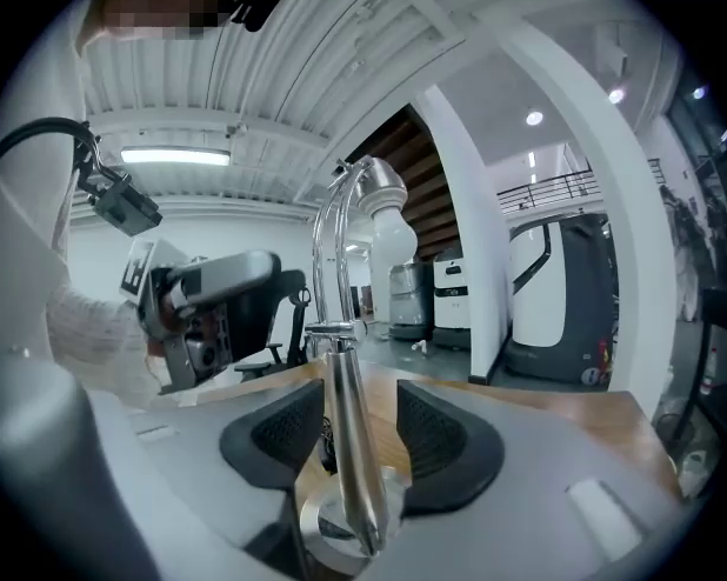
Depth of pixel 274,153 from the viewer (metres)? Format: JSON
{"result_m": 1.656}

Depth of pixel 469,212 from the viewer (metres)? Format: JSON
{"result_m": 0.978}

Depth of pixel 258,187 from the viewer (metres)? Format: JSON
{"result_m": 2.188}

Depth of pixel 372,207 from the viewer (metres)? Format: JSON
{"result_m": 0.177}

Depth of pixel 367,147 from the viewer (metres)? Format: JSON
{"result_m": 1.744}

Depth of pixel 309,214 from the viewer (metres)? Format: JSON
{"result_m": 2.824}

